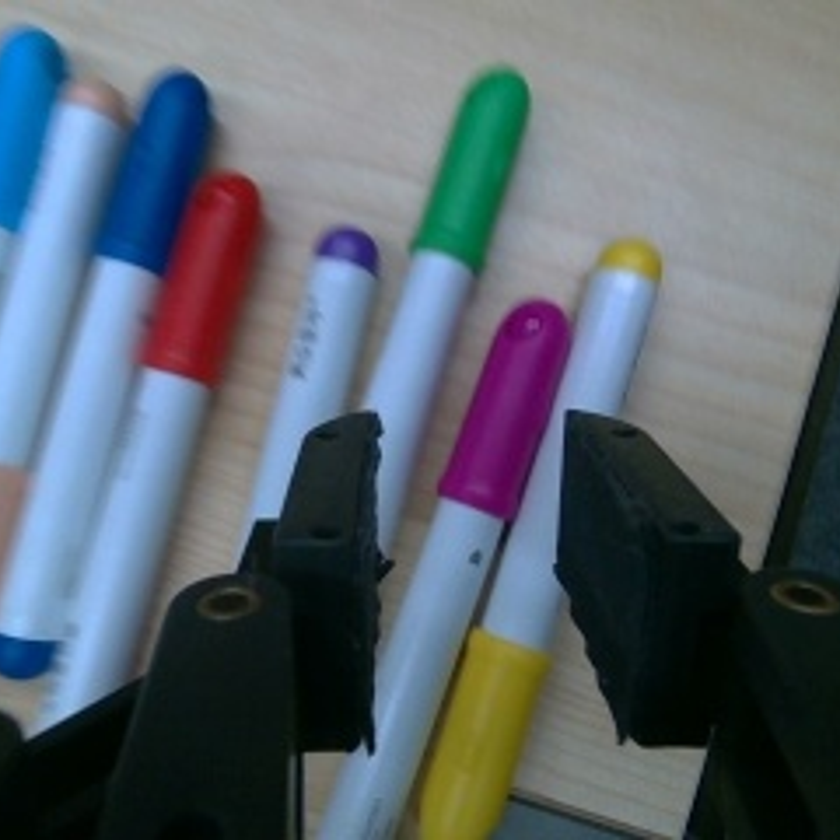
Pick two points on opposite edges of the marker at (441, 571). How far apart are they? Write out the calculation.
Actual span ≈ 1.4 cm
Edge pixels: (419, 564), (481, 585)
Apparent span = √((481 - 419)² + (585 - 564)²) = 65 px
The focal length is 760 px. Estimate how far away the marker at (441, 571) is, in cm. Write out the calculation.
Distance from the camera = focal length · actual span / apparent span = 760 · 1.4 / 65 = 16.4 cm
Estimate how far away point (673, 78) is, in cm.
18.4
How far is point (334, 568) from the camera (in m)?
0.072
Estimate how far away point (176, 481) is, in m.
0.163
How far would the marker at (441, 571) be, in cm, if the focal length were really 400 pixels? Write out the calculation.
Distance from the camera = focal length · actual span / apparent span = 400 · 1.4 / 65 = 8.6 cm
